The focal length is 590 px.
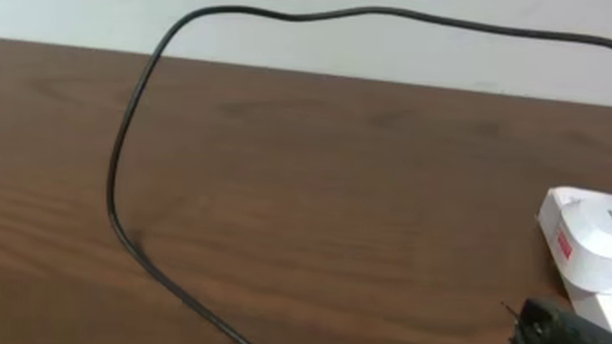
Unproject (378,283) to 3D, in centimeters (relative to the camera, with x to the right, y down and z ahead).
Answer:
(4.0, 6.4, 35.3)

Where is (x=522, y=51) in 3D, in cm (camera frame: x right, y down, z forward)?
(19.2, -11.0, 56.3)

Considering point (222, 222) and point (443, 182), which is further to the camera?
point (443, 182)

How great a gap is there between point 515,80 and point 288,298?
35.2 centimetres

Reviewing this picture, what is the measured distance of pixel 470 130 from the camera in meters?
0.522

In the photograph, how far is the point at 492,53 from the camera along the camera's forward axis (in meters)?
0.567

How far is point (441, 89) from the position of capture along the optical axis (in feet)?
1.917

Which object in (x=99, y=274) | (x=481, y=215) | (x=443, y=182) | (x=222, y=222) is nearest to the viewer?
(x=99, y=274)

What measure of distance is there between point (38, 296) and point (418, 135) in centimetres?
32.4

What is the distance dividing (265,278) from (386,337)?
0.242ft

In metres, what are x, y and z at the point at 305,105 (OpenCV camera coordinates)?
(-0.003, -0.061, 0.537)

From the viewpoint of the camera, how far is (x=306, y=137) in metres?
0.486

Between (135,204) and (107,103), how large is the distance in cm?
15.7

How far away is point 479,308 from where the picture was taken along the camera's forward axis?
346 millimetres

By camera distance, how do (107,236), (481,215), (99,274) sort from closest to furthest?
(99,274), (107,236), (481,215)

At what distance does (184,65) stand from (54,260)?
0.303m

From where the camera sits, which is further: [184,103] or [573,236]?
[184,103]

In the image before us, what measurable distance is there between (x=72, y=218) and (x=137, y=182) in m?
0.058

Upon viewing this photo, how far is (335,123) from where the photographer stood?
1.678 feet

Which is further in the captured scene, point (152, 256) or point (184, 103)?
point (184, 103)

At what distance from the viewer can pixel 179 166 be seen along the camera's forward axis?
17.06 inches

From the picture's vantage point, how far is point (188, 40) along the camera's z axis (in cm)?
59.2

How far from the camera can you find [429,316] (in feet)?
1.107
